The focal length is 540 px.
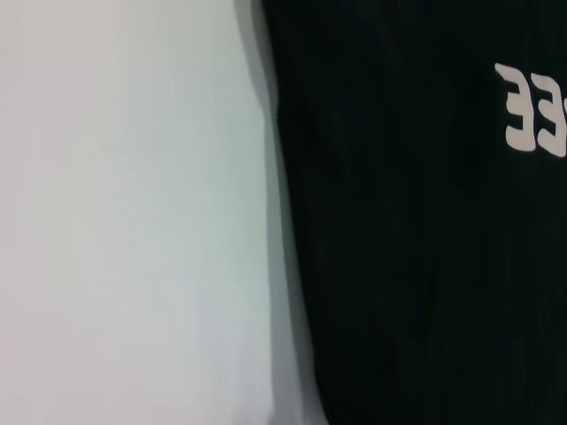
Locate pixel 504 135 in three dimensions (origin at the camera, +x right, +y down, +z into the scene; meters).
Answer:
(0.128, -0.045, 0.306)

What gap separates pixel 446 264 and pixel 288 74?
11.3 centimetres

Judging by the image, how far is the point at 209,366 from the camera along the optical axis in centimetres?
18.0

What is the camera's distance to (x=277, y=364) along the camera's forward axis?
19.6 cm

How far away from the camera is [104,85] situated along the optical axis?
0.178 m

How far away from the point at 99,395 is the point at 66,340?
0.73 inches

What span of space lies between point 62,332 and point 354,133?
13.6 cm

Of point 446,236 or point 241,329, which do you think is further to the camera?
point 446,236

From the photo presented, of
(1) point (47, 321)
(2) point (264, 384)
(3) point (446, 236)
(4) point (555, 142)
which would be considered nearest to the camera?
(1) point (47, 321)

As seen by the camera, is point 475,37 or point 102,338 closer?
point 102,338

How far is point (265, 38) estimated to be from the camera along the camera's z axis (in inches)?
8.80

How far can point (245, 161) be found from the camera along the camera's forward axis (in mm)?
205

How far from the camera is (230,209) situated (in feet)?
0.647

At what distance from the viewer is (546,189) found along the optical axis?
0.323m

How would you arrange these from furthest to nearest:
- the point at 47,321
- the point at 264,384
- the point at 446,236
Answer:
the point at 446,236
the point at 264,384
the point at 47,321

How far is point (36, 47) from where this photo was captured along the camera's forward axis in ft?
0.548

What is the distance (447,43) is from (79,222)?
0.727 feet

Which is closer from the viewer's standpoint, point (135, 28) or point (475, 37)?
point (135, 28)

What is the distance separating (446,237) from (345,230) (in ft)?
0.207

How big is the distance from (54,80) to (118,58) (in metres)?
0.024

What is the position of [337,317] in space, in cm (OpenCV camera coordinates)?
(2.3, 4.0, 21.0)

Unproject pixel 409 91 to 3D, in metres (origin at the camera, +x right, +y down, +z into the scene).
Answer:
(0.063, -0.059, 0.259)

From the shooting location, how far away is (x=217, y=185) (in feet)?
0.642
